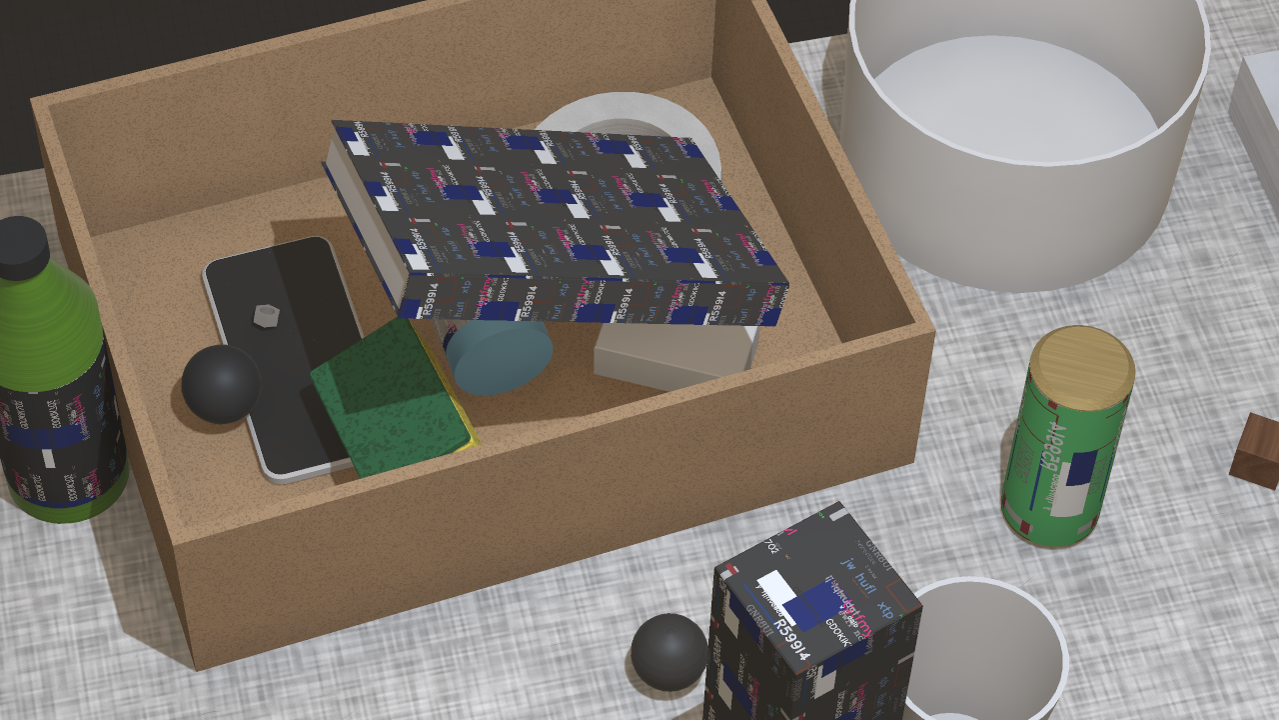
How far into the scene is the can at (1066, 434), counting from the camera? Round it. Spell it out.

Five feet

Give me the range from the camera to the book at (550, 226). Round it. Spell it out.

Five feet

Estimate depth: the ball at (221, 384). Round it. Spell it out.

Five feet

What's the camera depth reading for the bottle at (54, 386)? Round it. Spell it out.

Five feet

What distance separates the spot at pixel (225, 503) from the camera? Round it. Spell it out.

Five feet

